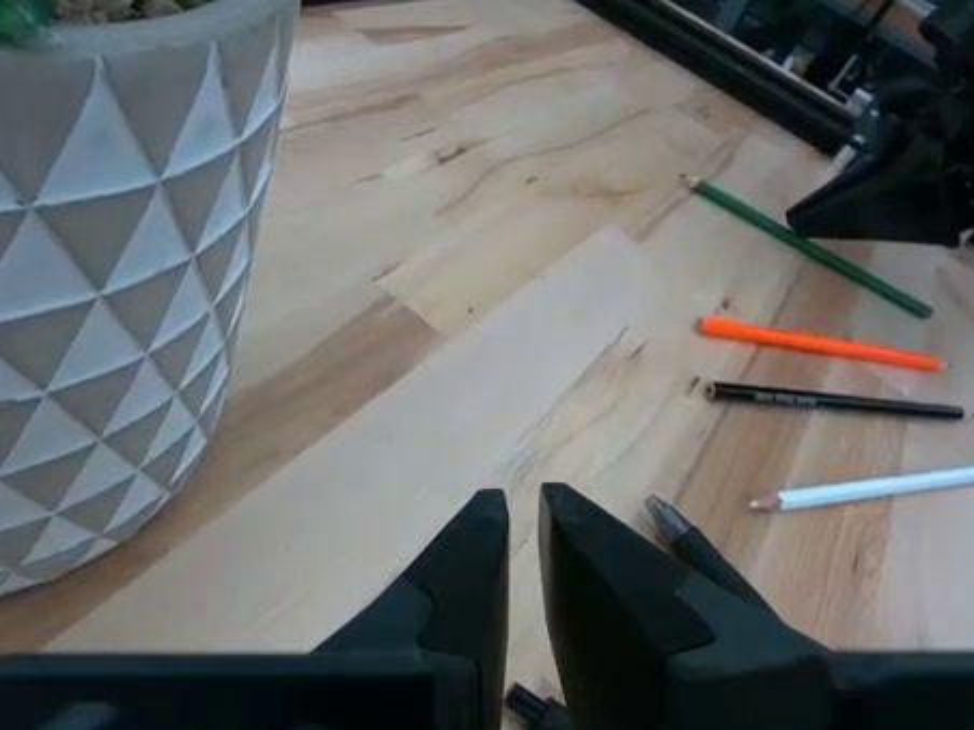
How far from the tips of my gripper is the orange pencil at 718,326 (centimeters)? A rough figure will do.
25 cm
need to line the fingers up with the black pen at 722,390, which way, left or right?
Right
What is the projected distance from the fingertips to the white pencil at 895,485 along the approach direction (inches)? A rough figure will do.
6 in
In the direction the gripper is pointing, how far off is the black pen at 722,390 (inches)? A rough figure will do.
7 in
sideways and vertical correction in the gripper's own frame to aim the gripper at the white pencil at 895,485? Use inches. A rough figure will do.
Right by 7 in; down by 3 in
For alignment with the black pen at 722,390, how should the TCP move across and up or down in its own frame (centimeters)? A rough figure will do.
Right by 10 cm; down by 4 cm
